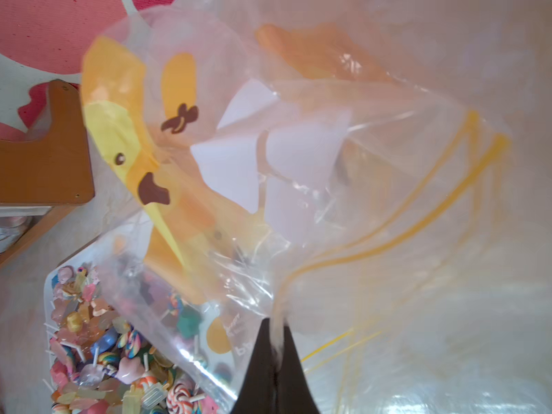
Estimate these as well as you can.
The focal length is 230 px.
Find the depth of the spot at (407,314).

152 millimetres.

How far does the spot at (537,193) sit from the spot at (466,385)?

108 millimetres.

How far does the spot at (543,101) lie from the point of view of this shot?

125 millimetres.

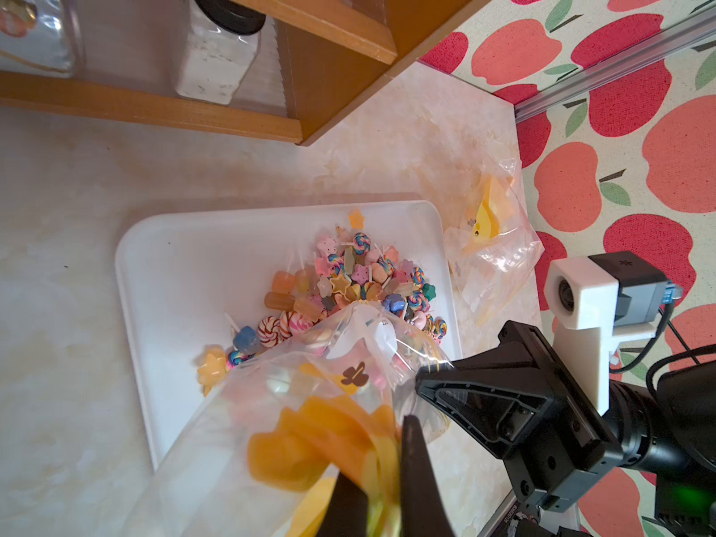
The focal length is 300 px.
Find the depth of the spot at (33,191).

208 millimetres.

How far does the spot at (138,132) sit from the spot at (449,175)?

410 millimetres.

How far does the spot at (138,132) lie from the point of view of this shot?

243 millimetres.

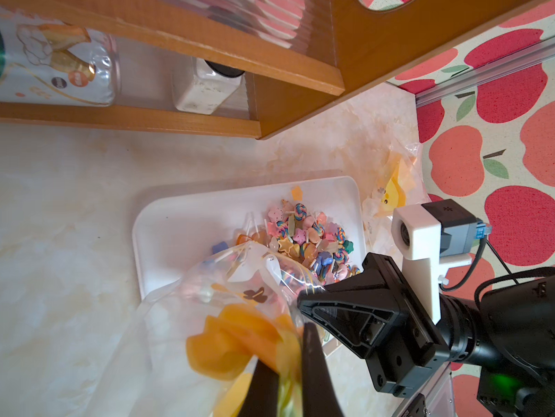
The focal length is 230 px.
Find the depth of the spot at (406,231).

181 millimetres.

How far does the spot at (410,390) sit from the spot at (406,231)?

120 millimetres.

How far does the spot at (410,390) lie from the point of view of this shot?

188 millimetres.

